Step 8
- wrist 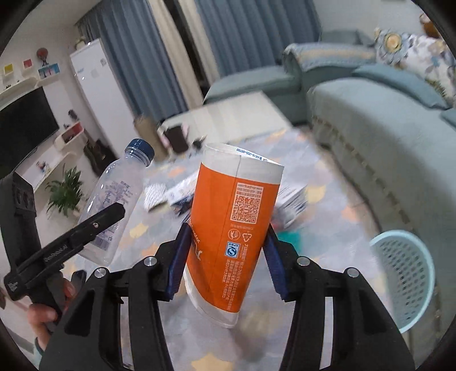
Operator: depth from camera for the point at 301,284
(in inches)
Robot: Somewhere near 2.6 inches.
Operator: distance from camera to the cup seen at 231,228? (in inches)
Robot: The cup seen at 231,228 sits about 3.8 inches away.
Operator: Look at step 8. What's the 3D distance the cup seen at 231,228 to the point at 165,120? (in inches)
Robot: Straight line: 99.5 inches.
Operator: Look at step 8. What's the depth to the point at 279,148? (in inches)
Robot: Around 17.8 inches.
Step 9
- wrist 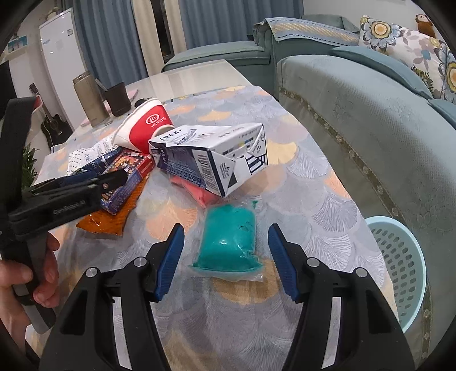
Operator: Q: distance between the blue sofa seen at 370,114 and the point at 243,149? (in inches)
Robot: I'd say 18.6 inches.
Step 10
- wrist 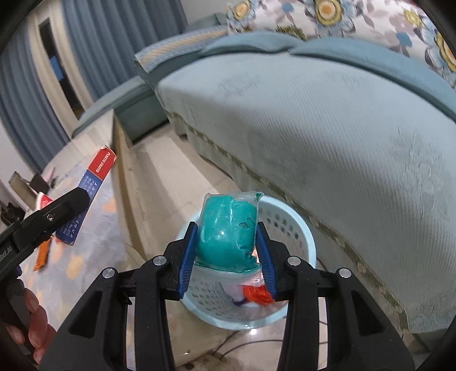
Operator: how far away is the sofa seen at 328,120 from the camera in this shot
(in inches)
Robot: About 9.3 inches.
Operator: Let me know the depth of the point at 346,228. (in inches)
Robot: The point at 346,228 sits about 10.7 inches away.
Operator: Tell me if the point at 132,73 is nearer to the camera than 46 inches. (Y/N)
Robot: N.
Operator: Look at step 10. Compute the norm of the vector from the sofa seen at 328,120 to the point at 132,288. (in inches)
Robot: About 12.1 inches.
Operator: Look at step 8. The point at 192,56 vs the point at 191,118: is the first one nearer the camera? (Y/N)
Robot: N.
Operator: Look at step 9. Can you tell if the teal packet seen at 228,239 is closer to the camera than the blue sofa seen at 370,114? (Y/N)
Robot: Y.
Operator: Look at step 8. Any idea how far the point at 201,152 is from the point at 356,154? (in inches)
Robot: Approximately 25.7 inches.
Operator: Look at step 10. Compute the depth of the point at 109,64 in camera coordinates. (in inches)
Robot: Roughly 54.4 inches from the viewpoint.
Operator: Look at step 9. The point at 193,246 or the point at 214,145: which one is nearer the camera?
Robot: the point at 214,145
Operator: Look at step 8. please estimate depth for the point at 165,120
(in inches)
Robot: 89.3 inches or so.
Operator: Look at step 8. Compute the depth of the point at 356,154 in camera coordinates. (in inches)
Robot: Depth: 24.0 inches.
